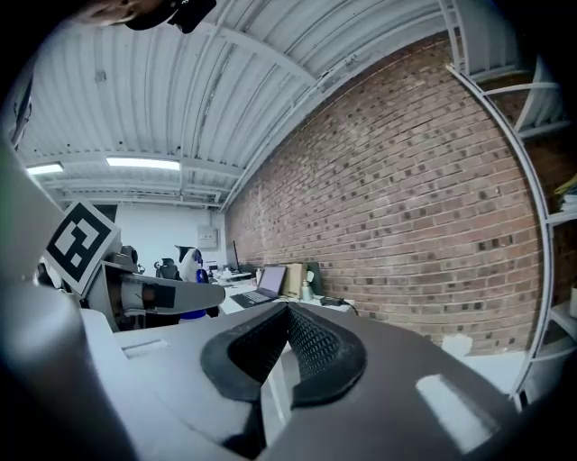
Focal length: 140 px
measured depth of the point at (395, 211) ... 64.5 centimeters.
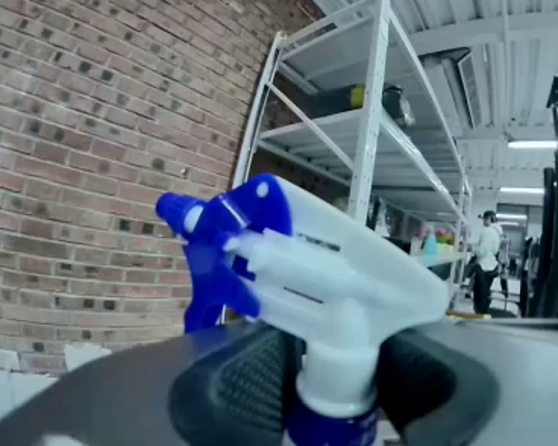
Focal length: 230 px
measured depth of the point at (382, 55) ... 51.9 centimeters.
